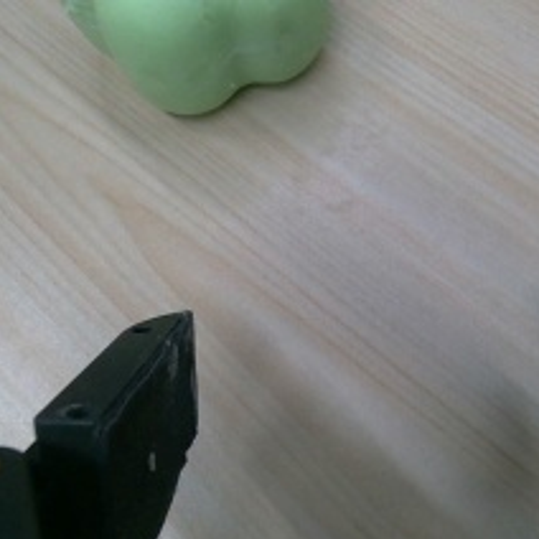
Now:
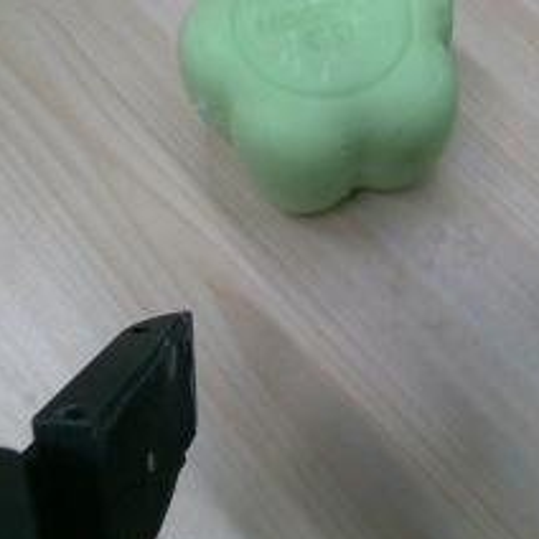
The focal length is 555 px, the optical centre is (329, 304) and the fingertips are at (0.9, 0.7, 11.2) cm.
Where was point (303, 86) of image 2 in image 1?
out of view
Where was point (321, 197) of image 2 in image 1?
[199, 81]
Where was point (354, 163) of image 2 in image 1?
[226, 42]
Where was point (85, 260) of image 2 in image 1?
out of view
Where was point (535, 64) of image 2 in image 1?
out of view
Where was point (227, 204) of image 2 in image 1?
[122, 120]
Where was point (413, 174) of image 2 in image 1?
[298, 59]
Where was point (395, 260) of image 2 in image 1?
[294, 151]
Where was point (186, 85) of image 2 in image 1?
out of view
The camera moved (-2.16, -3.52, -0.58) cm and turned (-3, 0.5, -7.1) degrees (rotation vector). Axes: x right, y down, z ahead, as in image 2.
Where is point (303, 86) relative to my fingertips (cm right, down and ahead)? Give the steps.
Match in image 1: out of view, so can't triangulate
Estimated depth ≈ 11.3 cm
Right of the camera = (x − centre x) × depth ÷ focal length = (303 − 329) × 11.3 ÷ 555 = -0.5 cm
Down from the camera = (y − centre y) × depth ÷ focal length = (86 − 304) × 11.3 ÷ 555 = -4.4 cm
Offset = (right, down, depth) − fingertips = (-0.5, -4.4, 11.3) − (0.9, 0.7, 11.2) = (-1.4, -5.1, 0.1) cm
Is that point where the fingertips would close? no
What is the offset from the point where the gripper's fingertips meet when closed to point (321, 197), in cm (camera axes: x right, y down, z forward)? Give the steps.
Match in image 1: (199, 81)
Lens distortion: small
Corrected for the turn = (199, 81) rotated by (3, -0.5, 7.1) degrees = (222, 31)
Shift in y = 31 − 197 = -166 px
Pixels from centre = 31 − 304 = -273 px
Depth = (focal length × move down − pixels from centre × move ahead) ÷ shift = (555 × (-3.52) − (-273) × (-0.58)) ÷ (-166) = (-1953.6 − 158.34) ÷ (-166) = -2111.94 ÷ (-166) = 12.7 cm
Right of the camera = (x − centre x) × depth ÷ focal length = (321 − 329) × 12.7 ÷ 555 = -0.2 cm
Down from the camera = (y − centre y) × depth ÷ focal length = (197 − 304) × 12.7 ÷ 555 = -2.4 cm
Offset = (right, down, depth) − fingertips = (-0.2, -2.4, 12.7) − (0.9, 0.7, 11.2) = (-1.1, -3.1, 1.5) cm
Is that point where the fingertips would close? no
